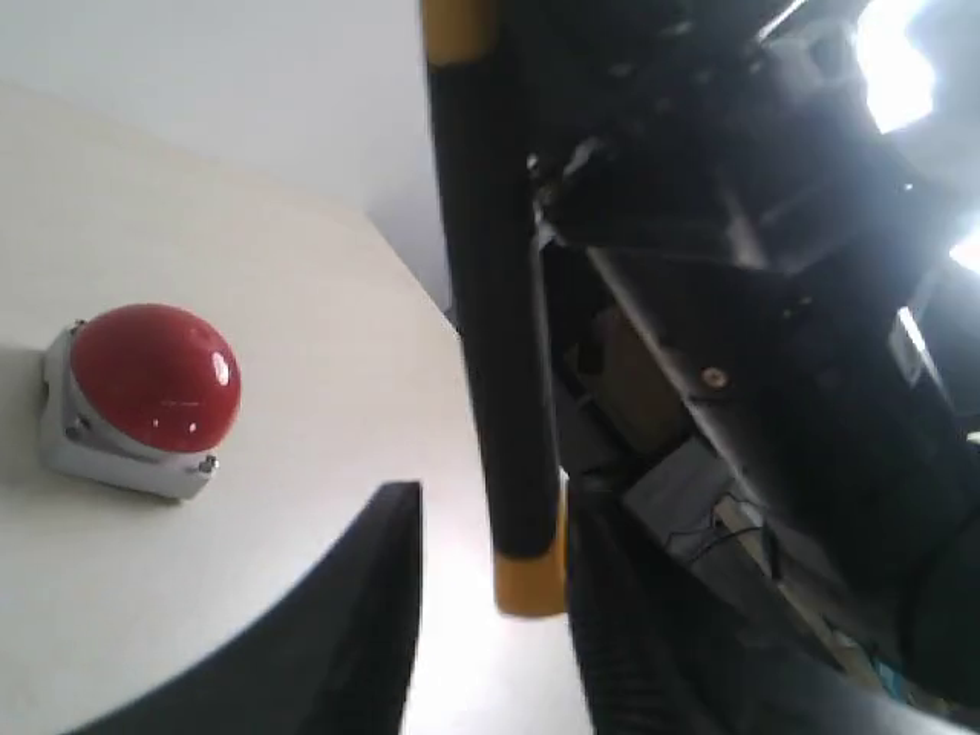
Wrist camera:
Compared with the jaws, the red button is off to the left.
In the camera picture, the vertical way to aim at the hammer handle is up.
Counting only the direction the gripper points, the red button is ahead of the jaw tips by 24.4 cm.
